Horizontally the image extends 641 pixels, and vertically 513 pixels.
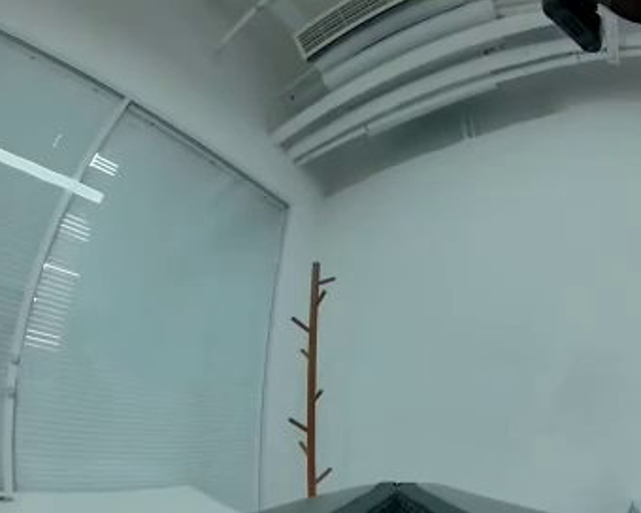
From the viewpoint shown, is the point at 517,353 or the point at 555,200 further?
the point at 555,200

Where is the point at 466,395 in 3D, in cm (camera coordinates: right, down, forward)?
(58.0, 53.8, 93.9)

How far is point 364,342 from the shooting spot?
1.399 m

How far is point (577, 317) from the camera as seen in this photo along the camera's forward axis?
2.581ft

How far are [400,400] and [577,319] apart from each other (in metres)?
0.836

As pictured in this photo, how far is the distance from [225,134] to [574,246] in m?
1.826

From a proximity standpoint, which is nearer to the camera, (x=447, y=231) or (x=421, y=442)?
(x=421, y=442)

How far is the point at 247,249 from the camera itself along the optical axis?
159.5 centimetres

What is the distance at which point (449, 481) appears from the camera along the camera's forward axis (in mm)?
802

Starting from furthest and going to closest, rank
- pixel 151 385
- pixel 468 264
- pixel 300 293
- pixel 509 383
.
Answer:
1. pixel 300 293
2. pixel 468 264
3. pixel 151 385
4. pixel 509 383

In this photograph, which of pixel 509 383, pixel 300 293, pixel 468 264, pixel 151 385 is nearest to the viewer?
pixel 509 383

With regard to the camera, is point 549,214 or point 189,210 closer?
point 549,214

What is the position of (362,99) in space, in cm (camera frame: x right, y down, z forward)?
(21.3, -94.6, 169.4)

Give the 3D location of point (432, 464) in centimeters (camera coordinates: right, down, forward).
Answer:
(43.7, 83.9, 88.3)

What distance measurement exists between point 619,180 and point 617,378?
90.7cm

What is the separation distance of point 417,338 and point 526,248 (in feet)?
2.120

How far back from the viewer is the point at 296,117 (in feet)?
5.925

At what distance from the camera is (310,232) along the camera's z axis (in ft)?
6.519

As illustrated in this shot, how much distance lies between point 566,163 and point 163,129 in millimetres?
1927

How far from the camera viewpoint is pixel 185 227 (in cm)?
136.1

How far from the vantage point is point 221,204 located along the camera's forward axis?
1548 mm

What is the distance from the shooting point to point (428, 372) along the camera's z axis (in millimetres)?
1095

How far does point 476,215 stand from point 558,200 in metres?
0.400
